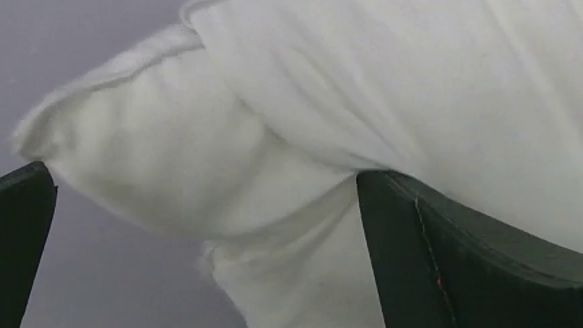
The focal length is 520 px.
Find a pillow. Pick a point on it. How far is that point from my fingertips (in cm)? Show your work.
Where the fingertips would meet: pixel (205, 170), depth ≈ 14.9 cm
Pillow: pixel (150, 135), depth ≈ 13.2 cm
Ahead = object depth - fingertip depth = 13.2 - 14.9 = -1.7 cm
Right of the fingertips ≈ -1.3 cm
Down from the fingertips ≈ -1.1 cm
Distance = √(ahead² + right² + down²) = √((-1.7)² + (-1.3)² + (-1.1)²) = 2.4 cm
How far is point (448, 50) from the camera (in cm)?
12.8
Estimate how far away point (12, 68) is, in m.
0.27
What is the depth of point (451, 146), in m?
0.13
